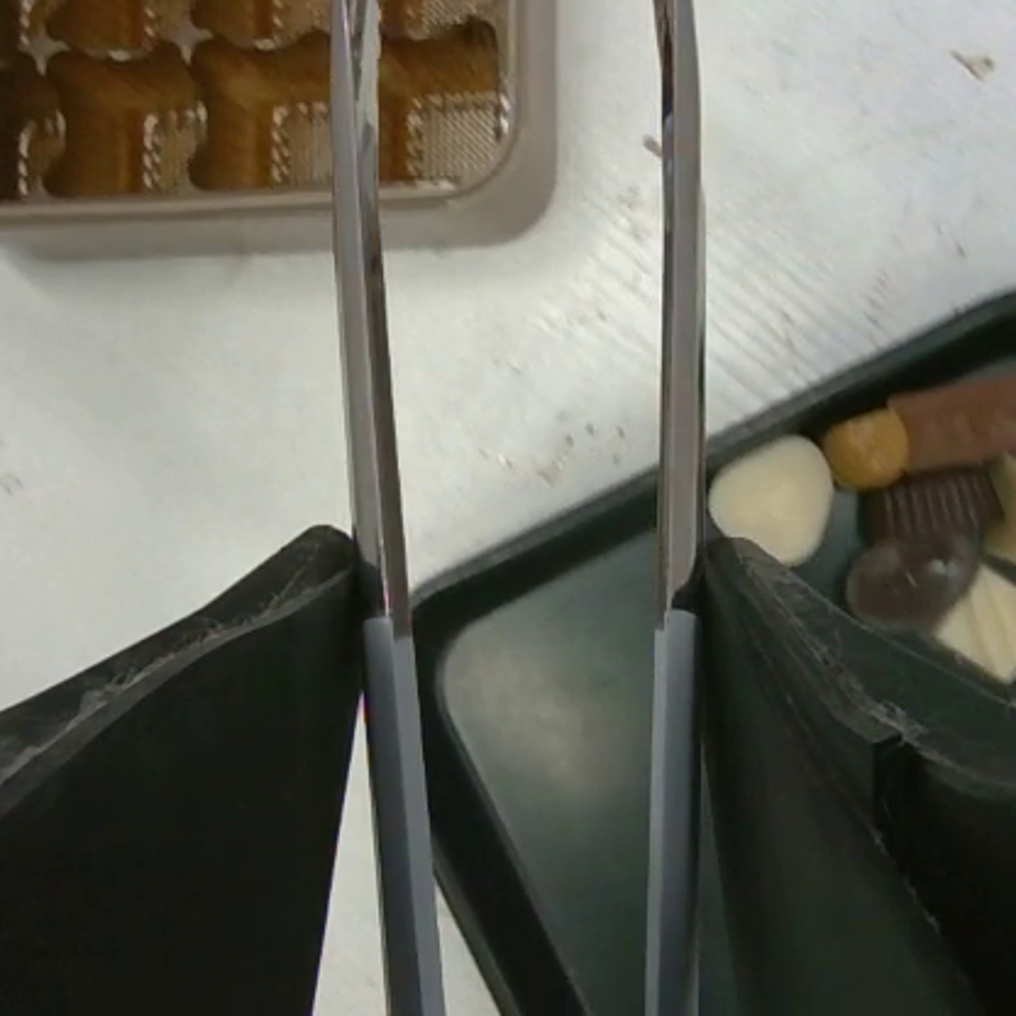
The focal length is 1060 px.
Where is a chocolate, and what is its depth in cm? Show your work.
Location: (968, 418)
Edge pixels: (955, 385), (972, 464)
Size in the image = √((972 − 955)² + (464 − 385)²) = 81 px
Physical size ≈ 2.1 cm
Depth = focal length × physical size / size in the image = 1060 × 2.1 / 81 = 27.5 cm
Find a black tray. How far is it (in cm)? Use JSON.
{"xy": [536, 619], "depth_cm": 31.6}
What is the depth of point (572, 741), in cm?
31.3
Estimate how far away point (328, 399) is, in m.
0.33
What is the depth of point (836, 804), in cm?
7.7
